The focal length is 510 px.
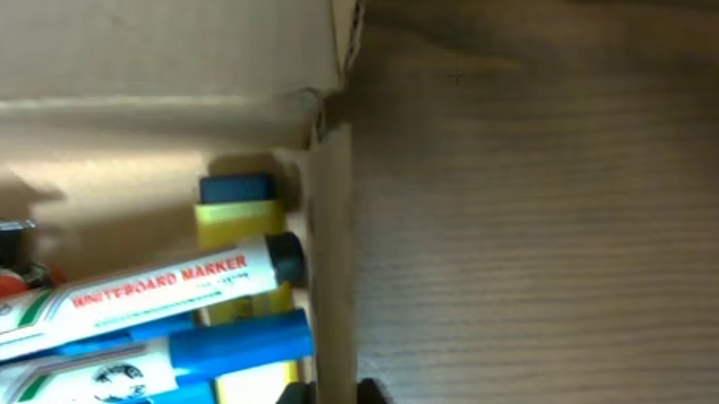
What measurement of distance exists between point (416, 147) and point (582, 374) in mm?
99

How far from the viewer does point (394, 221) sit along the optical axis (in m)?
0.167

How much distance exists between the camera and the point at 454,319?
172 mm

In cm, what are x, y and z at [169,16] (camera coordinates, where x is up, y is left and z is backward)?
(4.9, 5.0, -13.5)

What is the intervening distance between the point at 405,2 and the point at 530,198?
0.074 metres

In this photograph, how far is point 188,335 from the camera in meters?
0.134

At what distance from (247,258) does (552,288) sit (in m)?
0.104

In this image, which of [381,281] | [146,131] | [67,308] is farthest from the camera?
[381,281]

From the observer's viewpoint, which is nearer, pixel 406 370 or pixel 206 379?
pixel 206 379

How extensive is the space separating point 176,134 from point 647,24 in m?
0.151

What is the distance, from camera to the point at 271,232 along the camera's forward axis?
148 millimetres

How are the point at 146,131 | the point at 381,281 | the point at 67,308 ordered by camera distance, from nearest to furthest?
the point at 67,308
the point at 146,131
the point at 381,281

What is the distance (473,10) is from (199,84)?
8.8 centimetres

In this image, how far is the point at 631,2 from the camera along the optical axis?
6.63 inches

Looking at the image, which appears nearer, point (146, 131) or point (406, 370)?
point (146, 131)

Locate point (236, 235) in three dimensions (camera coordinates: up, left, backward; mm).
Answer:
(-10, 36, -146)

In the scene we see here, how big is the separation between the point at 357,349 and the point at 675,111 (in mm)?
131

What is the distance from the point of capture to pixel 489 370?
17.5 centimetres

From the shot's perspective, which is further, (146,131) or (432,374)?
(432,374)

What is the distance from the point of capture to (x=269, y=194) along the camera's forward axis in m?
0.150

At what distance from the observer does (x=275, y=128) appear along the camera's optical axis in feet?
0.488

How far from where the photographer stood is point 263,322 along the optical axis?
0.460 ft

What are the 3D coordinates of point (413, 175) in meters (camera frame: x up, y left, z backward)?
(0.008, -0.017, -0.166)
